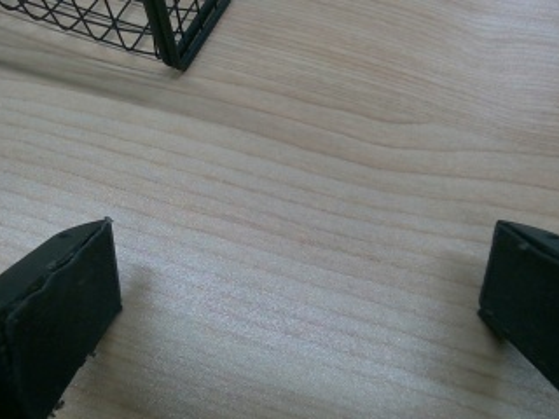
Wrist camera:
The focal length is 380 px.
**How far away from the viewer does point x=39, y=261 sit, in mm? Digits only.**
65

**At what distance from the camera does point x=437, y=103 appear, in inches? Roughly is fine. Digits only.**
5

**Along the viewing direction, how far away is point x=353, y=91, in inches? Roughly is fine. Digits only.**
5

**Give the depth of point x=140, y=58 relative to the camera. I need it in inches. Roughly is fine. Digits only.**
5

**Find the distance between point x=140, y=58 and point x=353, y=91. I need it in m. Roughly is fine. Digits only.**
0.08

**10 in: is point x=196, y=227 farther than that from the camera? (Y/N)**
N

